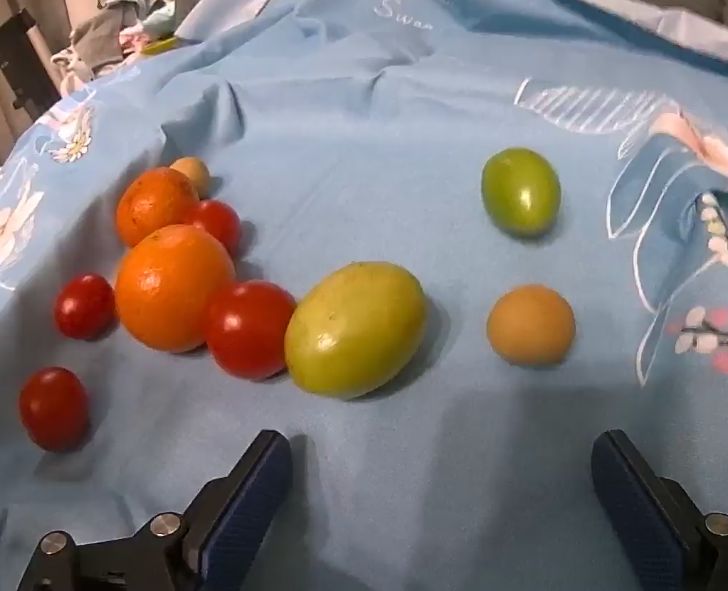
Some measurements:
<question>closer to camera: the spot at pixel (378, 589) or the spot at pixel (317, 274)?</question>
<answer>the spot at pixel (378, 589)</answer>
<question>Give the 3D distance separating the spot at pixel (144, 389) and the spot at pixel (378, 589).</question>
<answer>about 10.7 cm</answer>
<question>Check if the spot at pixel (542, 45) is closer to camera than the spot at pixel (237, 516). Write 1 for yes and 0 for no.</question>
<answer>0</answer>
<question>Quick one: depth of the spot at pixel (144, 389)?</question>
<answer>about 14.5 cm</answer>
